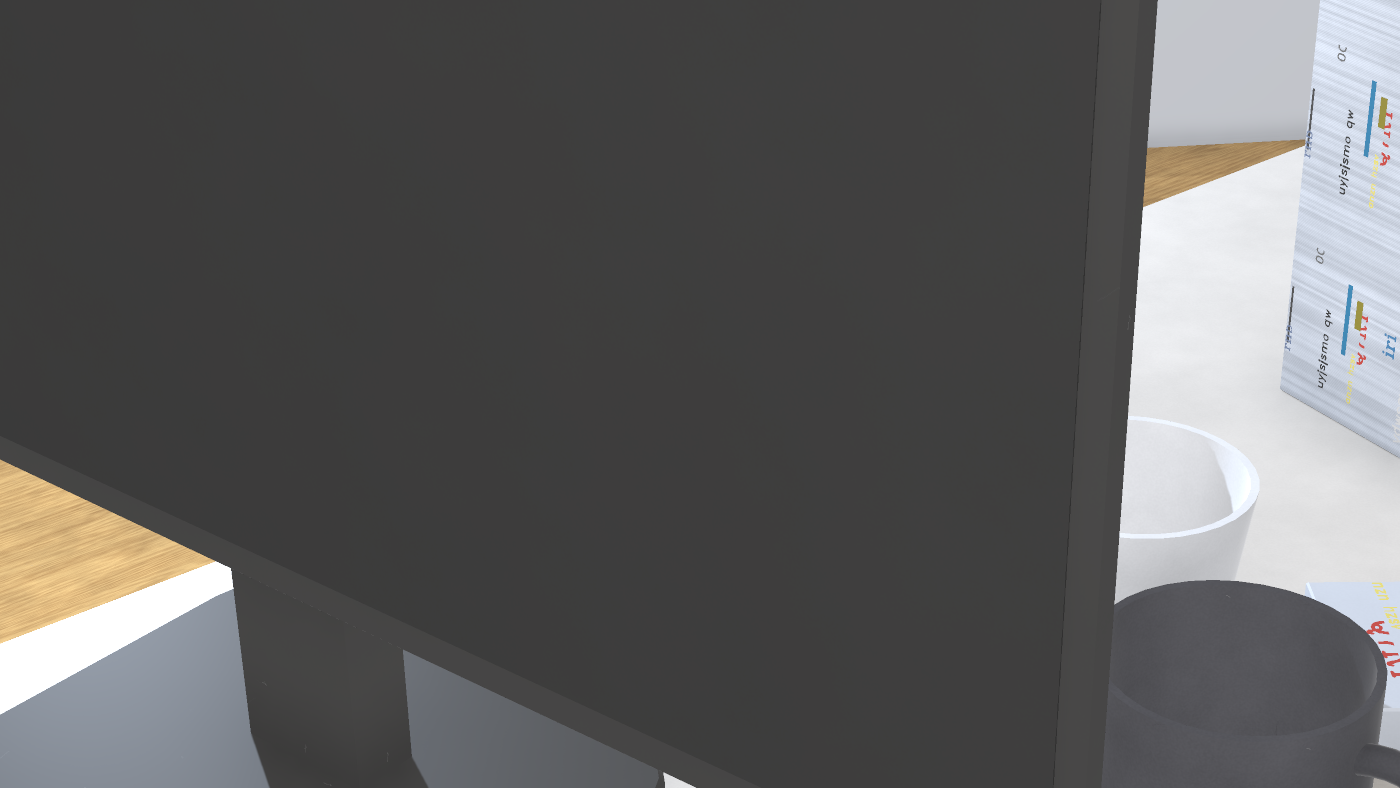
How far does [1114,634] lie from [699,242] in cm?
23.7

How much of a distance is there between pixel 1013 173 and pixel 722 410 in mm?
121

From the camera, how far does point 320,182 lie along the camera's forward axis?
0.706m

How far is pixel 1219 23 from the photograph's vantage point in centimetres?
347.2

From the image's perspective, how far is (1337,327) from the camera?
1.060 meters

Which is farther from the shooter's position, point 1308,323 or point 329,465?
point 1308,323

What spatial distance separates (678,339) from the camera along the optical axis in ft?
2.084

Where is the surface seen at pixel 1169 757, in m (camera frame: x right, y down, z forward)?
(0.139, 0.108, 0.722)

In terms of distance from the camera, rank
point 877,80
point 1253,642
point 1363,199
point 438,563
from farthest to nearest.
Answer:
point 1363,199, point 1253,642, point 438,563, point 877,80

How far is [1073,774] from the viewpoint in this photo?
60.4cm

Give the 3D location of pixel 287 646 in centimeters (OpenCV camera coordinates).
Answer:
(-14.0, 8.5, 82.5)

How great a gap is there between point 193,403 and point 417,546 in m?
0.102

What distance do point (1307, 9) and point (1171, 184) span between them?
331 mm

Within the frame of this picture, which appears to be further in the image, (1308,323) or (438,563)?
(1308,323)

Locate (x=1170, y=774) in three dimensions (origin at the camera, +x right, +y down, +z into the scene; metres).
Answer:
(0.140, 0.113, 0.724)

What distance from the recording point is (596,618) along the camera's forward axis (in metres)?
0.699

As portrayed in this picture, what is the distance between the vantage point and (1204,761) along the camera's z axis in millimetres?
716

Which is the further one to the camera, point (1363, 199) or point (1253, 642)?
point (1363, 199)

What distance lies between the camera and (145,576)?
2521mm

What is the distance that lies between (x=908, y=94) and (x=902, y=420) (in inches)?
3.31

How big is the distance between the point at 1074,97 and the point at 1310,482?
0.539m

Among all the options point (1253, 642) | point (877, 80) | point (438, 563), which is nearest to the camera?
point (877, 80)

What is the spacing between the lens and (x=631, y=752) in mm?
712
